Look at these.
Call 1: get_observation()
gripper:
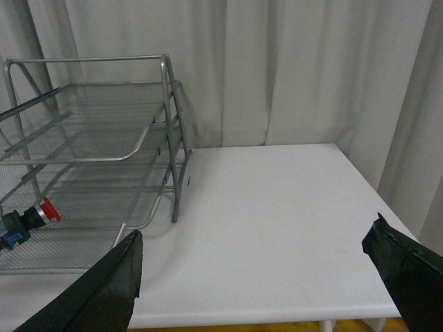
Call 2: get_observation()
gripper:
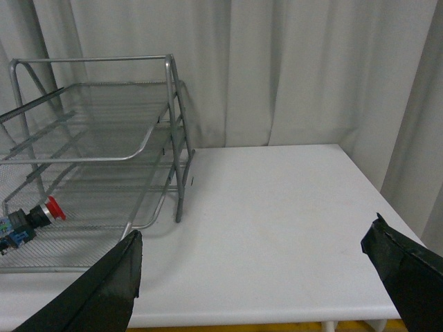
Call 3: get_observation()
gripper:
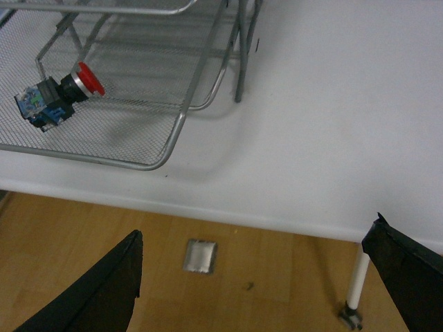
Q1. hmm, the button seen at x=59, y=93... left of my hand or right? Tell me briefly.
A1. I'm going with left.

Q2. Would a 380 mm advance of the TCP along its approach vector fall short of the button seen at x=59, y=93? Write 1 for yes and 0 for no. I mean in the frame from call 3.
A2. 0

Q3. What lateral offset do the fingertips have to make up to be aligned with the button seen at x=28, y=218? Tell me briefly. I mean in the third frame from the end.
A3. Close to 257 mm to the left.

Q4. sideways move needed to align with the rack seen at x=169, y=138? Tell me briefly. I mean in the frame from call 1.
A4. Should be 103 mm to the left.

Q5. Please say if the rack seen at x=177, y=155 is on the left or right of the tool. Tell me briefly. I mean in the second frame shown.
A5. Left.

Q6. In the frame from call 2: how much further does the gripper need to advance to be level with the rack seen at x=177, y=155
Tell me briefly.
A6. 385 mm in the pointing direction.

